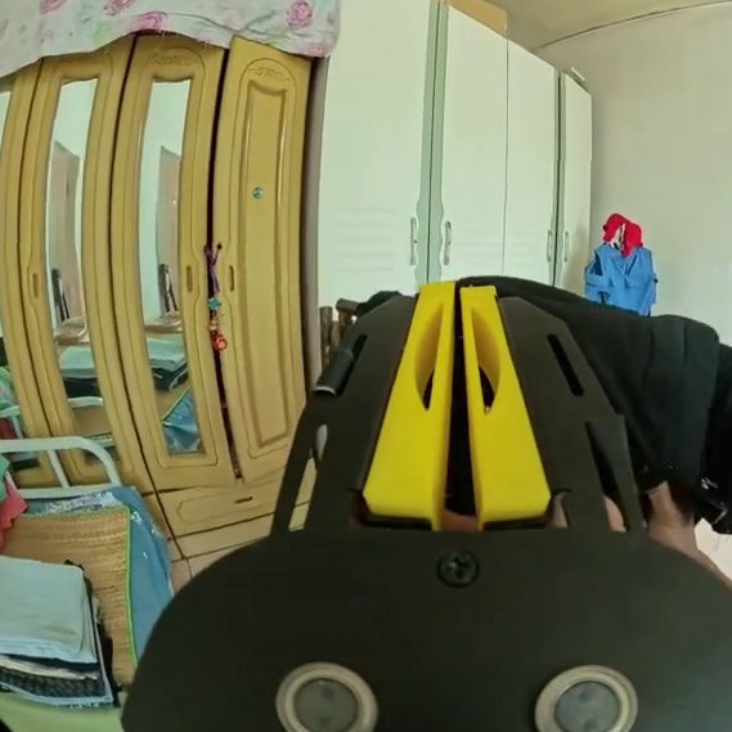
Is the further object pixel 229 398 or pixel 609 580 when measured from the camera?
pixel 229 398

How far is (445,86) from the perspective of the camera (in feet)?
5.308

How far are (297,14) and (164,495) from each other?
2.391 m

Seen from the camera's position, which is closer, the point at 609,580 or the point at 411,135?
the point at 609,580

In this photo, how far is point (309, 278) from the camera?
179.6cm

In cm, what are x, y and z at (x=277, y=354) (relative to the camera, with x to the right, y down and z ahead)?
(-46.0, -5.1, 188.6)

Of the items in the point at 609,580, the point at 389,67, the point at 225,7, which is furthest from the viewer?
the point at 389,67

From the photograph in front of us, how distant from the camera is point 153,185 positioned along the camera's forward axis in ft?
4.576

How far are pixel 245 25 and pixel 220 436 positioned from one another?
76.22 inches

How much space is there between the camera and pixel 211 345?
172.6cm

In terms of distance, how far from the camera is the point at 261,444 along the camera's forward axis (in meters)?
1.950

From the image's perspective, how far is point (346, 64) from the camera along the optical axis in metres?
1.387

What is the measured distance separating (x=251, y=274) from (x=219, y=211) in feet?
1.101

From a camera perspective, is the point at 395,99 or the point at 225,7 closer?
the point at 225,7

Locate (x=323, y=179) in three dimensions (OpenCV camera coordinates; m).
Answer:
(-0.238, -0.875, 1.602)

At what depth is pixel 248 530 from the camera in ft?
6.487

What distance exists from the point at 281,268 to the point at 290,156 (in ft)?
1.828

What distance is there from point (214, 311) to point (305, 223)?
621 millimetres

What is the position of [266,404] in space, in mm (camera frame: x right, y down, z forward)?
(-523, 209, 1919)

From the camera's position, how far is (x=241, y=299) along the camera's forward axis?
172.2 centimetres

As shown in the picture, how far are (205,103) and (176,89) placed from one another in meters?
0.162

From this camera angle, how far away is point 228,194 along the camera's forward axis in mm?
1524

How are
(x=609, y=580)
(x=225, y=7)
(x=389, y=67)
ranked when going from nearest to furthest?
(x=609, y=580) < (x=225, y=7) < (x=389, y=67)
